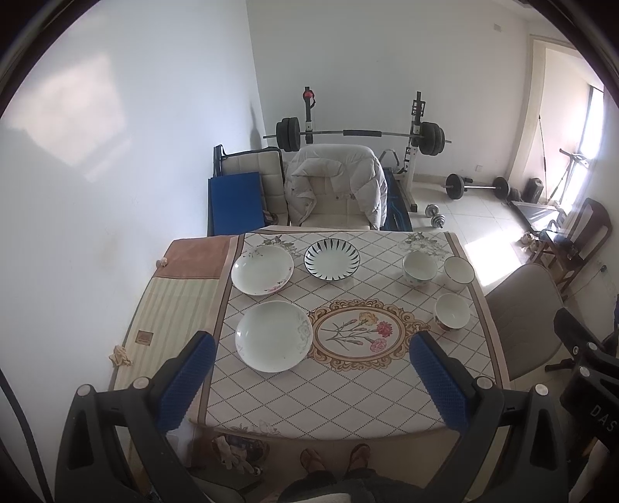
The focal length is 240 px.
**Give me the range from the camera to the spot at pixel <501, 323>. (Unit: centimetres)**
68 centimetres

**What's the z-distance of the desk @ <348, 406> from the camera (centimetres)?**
47 centimetres

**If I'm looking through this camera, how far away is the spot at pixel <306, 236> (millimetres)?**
863 millimetres

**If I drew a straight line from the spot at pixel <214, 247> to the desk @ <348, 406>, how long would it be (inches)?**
28 inches

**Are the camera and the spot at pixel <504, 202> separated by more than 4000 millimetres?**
No

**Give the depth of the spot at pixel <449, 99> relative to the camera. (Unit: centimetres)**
166 centimetres

